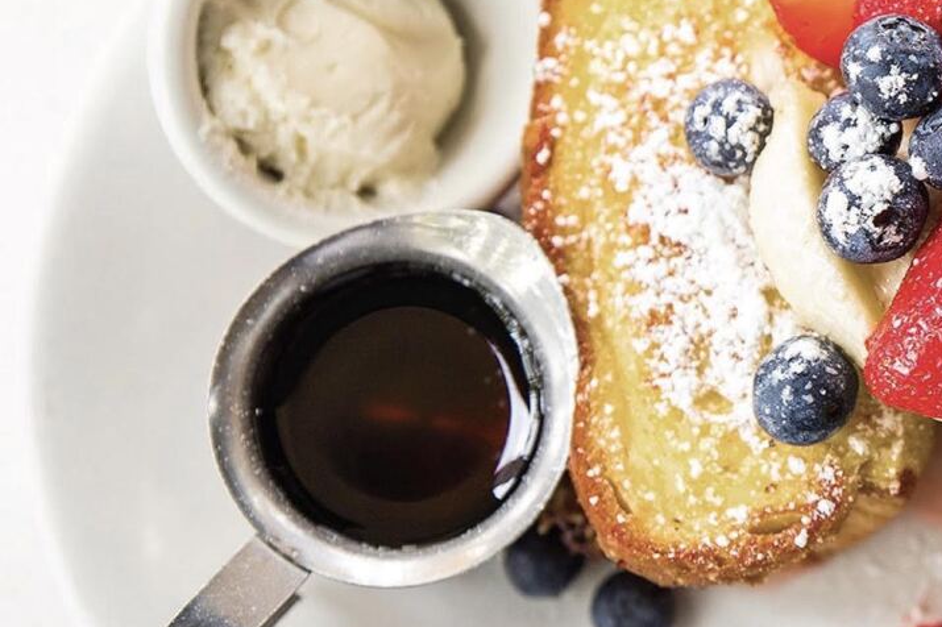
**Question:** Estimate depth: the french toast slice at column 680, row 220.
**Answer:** roughly 12.5 in

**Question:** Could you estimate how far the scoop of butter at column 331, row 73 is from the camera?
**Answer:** roughly 13.2 in

